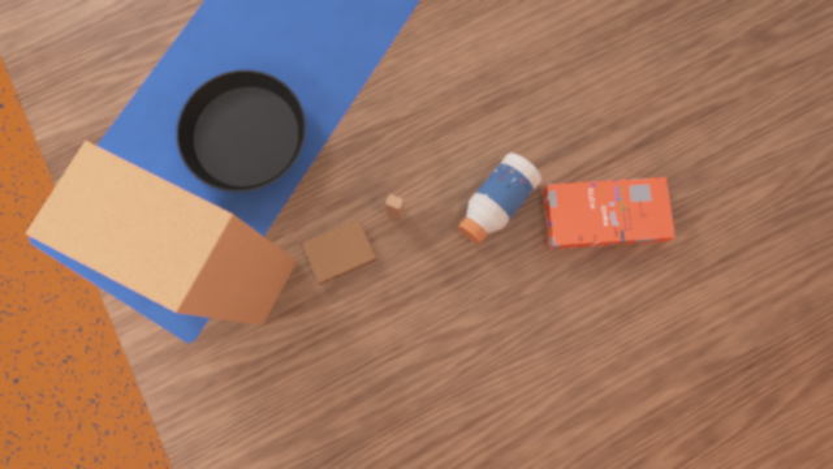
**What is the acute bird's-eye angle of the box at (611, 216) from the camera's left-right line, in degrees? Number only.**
4

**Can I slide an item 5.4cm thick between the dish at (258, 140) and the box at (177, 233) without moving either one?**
No.

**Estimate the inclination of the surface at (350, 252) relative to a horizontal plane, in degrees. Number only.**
0

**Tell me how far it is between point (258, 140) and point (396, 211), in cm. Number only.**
19.0

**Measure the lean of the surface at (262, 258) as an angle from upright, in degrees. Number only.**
0

